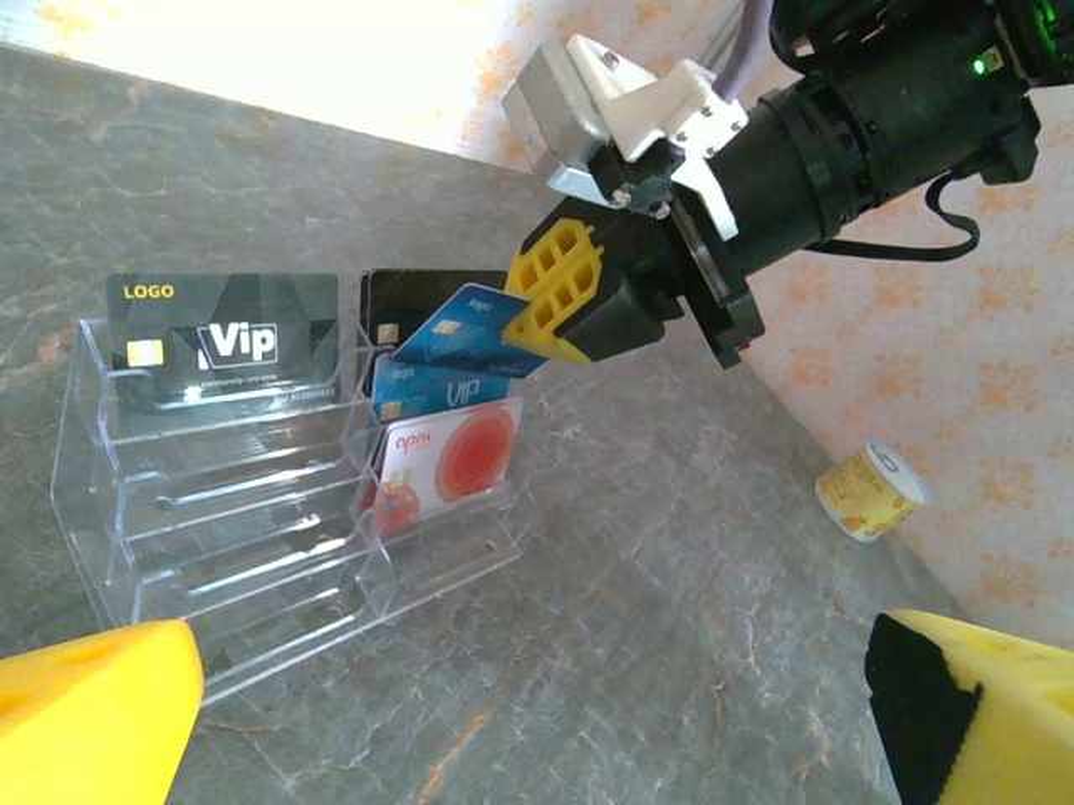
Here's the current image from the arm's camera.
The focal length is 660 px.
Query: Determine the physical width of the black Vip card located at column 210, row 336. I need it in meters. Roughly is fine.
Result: I'd estimate 0.04 metres.
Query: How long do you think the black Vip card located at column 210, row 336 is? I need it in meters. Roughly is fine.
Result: My estimate is 0.08 metres.
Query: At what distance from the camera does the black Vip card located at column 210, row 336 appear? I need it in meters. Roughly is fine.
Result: Approximately 0.23 metres.
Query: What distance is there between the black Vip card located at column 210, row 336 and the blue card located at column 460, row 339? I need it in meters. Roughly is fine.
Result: That's roughly 0.10 metres.
